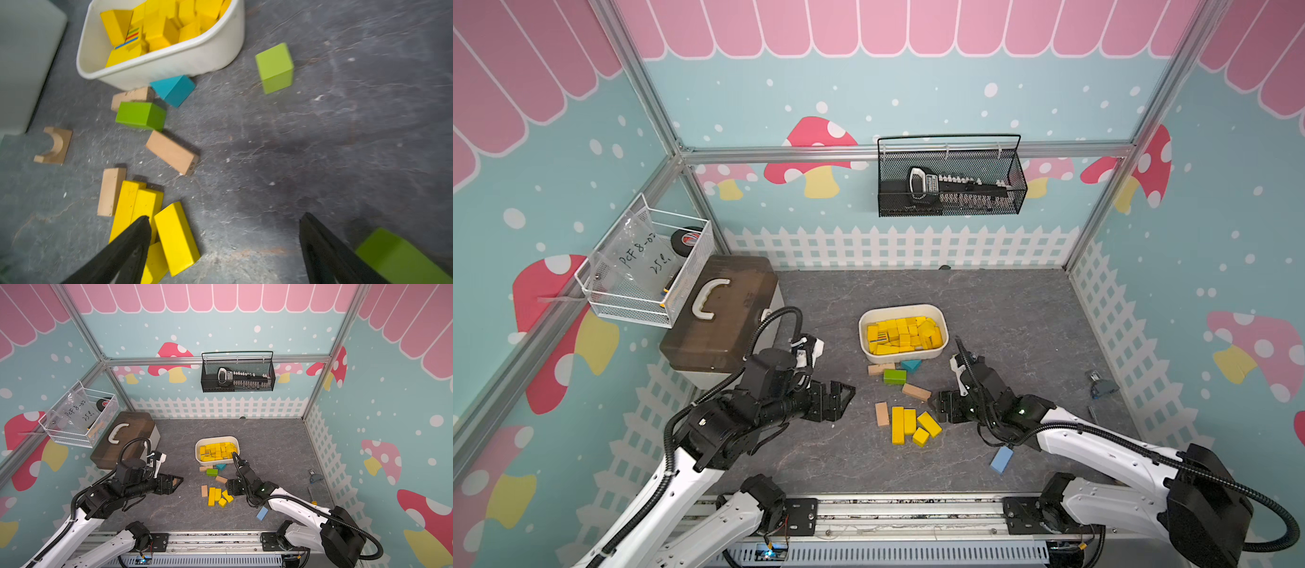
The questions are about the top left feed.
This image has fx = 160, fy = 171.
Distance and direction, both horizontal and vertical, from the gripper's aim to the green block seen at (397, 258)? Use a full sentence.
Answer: The planar move that aligns the end effector with the green block seen at (397, 258) is 110 mm to the right and 21 mm down.
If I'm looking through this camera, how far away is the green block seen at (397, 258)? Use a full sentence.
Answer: Along the camera's viewing axis, the green block seen at (397, 258) is 101 mm out.
